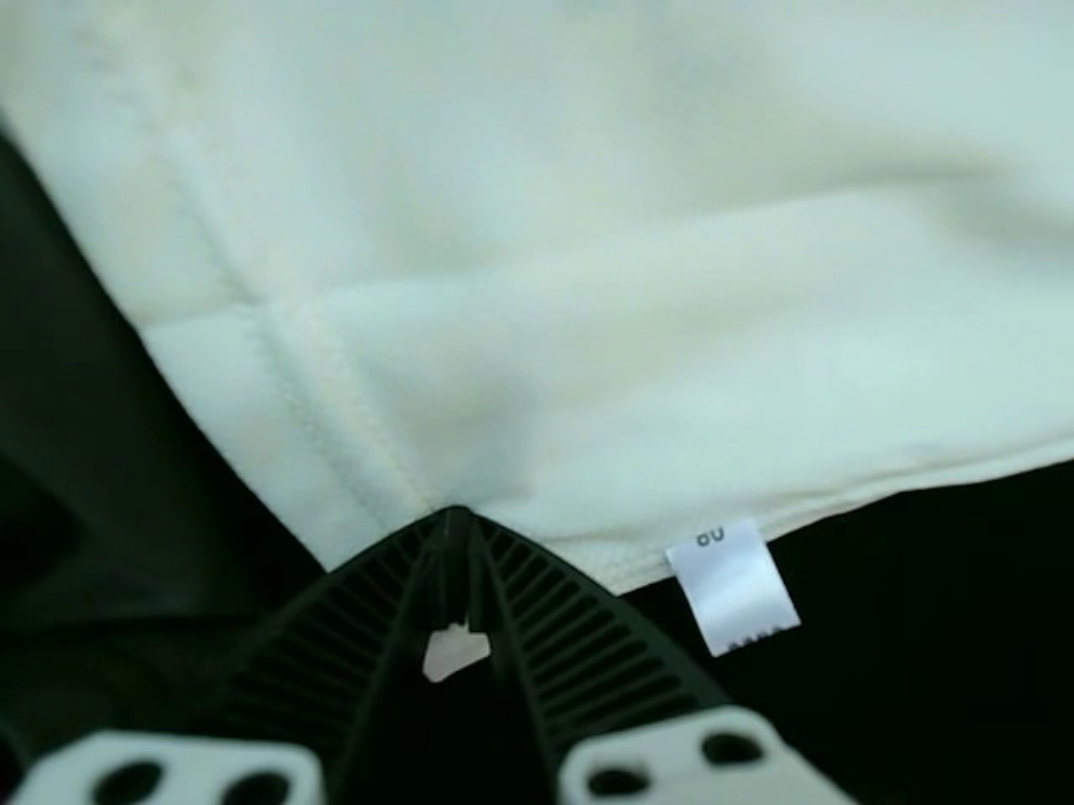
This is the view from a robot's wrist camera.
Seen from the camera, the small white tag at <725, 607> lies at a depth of 14cm.
